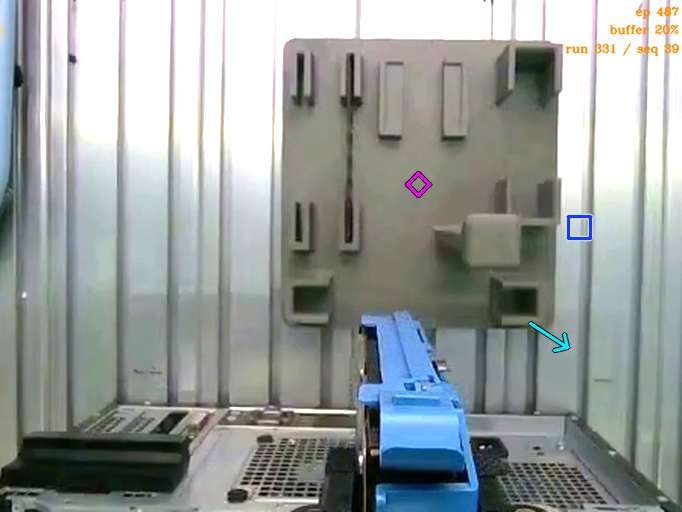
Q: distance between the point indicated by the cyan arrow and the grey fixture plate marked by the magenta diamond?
roughly 0.171 m
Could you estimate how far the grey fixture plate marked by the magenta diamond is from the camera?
roughly 0.451 m
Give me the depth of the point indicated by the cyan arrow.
roughly 0.460 m
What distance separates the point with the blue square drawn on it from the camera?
roughly 0.455 m
